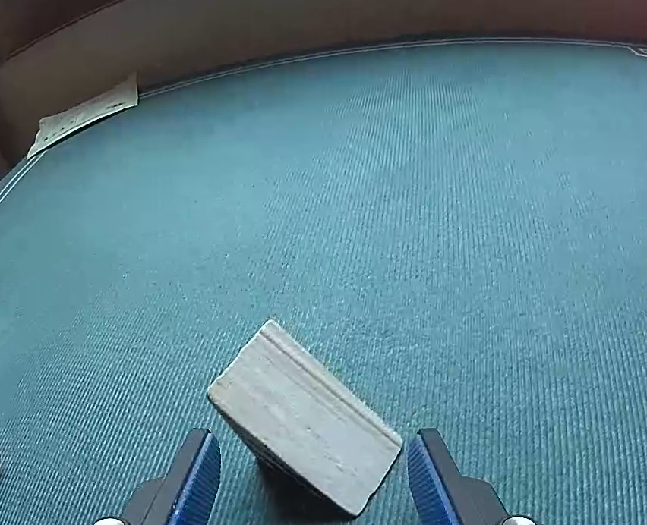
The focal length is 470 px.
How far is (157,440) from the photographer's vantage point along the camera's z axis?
0.517 ft

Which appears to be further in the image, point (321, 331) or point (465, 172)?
point (465, 172)

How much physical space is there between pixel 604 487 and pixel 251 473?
11.4 centimetres

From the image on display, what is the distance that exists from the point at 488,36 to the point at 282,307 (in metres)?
0.382

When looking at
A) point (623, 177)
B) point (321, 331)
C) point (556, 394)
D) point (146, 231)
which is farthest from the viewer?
point (146, 231)

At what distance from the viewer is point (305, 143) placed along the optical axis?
11.92 inches

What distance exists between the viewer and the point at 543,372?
0.146 m

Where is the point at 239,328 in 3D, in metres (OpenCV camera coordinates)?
(-0.035, 0.027, 0.191)

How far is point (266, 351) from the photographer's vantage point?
0.124 meters

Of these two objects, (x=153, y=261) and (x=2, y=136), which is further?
(x=2, y=136)

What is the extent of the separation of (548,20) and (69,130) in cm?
54.0

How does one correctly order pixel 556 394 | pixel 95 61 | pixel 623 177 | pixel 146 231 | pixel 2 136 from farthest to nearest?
1. pixel 2 136
2. pixel 95 61
3. pixel 146 231
4. pixel 623 177
5. pixel 556 394

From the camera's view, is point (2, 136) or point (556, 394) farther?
point (2, 136)

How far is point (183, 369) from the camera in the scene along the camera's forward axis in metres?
0.181

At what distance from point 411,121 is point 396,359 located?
19.0cm

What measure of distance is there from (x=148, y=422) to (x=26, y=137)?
26.02 inches

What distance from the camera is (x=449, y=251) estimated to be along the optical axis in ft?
0.654

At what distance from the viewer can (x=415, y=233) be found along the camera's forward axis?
0.214 meters

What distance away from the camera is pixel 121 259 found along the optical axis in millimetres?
252

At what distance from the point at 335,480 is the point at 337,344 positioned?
0.061m

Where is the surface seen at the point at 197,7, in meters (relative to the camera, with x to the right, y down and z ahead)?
(-0.145, -0.304, 0.479)

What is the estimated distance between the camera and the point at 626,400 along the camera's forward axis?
5.08 inches

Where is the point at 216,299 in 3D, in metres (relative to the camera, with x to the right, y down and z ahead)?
(-0.049, 0.016, 0.209)
